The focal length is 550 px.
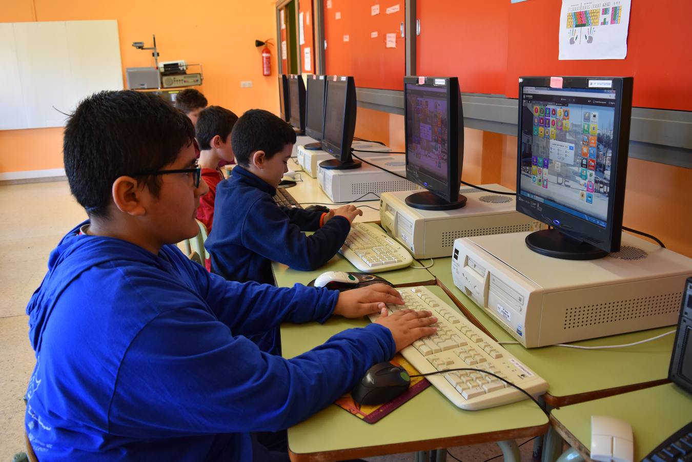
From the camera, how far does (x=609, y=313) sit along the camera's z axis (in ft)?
3.88

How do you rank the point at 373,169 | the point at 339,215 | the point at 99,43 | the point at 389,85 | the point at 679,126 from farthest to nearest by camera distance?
the point at 99,43 → the point at 389,85 → the point at 373,169 → the point at 339,215 → the point at 679,126

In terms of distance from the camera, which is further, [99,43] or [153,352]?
[99,43]

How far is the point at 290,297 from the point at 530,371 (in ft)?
1.91

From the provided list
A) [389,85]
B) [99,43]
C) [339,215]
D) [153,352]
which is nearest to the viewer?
[153,352]

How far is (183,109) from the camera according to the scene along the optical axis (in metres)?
4.21

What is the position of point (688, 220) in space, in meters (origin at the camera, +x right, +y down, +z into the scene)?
(0.92, -0.03, 1.48)

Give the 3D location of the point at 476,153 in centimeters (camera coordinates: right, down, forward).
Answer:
(61, -36, 257)

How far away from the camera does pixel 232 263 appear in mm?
1914

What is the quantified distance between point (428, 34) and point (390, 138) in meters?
1.29

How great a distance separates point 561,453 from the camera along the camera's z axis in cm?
115

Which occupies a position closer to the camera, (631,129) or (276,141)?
(631,129)

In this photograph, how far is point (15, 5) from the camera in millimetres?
6992

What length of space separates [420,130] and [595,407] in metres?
1.18

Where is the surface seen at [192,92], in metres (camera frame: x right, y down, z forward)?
(-1.18, -1.06, 4.26)

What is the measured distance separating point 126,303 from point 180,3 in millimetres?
7491

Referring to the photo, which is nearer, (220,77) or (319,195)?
(319,195)

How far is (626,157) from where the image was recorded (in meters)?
1.12

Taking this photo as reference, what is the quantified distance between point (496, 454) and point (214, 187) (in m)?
1.67

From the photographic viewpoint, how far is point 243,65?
7.82m

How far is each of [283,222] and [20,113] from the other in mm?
6866

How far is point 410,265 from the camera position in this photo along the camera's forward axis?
1714mm

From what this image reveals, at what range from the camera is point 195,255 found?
6.70ft
